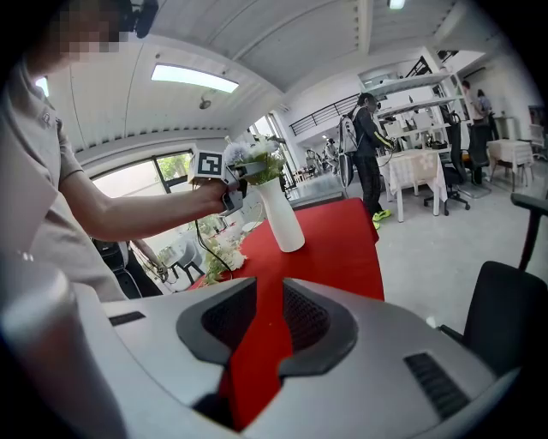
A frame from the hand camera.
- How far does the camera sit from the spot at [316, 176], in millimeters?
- 6137 millimeters
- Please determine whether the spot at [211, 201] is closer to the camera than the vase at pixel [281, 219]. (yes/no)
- Yes
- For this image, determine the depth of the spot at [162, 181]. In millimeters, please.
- 2150 millimeters
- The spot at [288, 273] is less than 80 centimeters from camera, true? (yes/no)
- Yes
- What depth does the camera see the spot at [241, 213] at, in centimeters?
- 280 centimeters
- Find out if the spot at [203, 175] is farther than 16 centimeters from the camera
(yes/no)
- Yes
